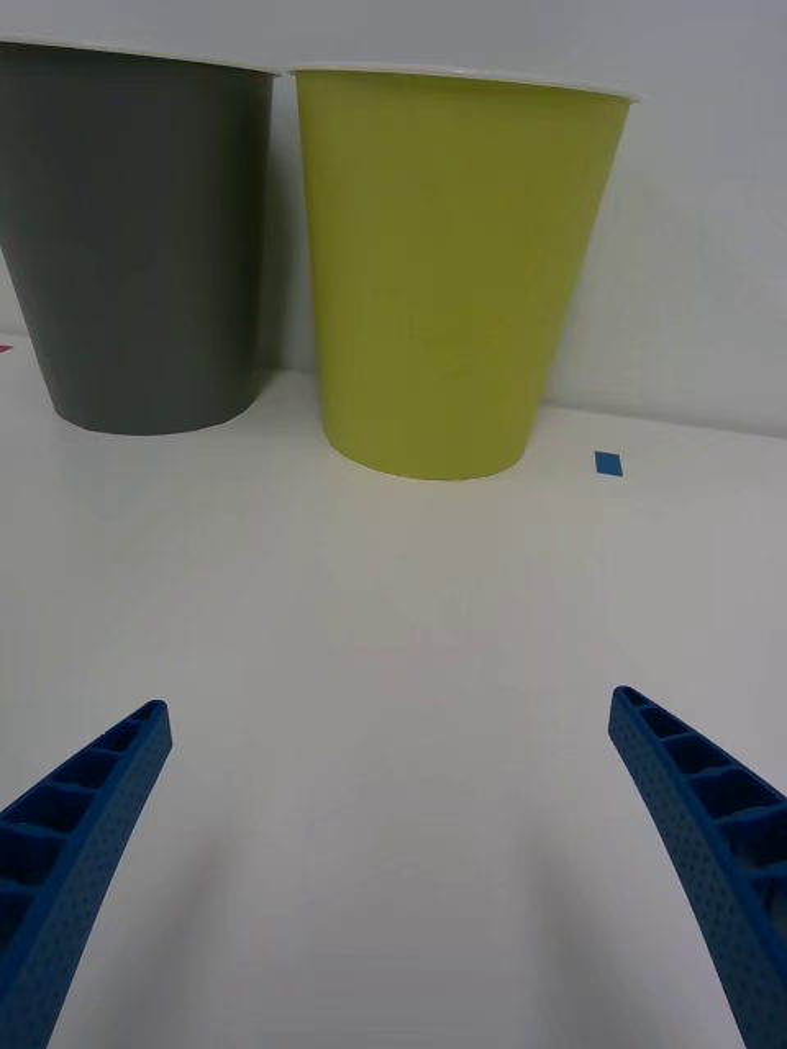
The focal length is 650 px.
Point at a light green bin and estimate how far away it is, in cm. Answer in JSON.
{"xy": [445, 277], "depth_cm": 35.8}
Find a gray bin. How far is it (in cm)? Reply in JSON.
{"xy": [138, 246], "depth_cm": 38.8}
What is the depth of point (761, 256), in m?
0.489
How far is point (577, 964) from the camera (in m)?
0.192
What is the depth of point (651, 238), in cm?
49.3
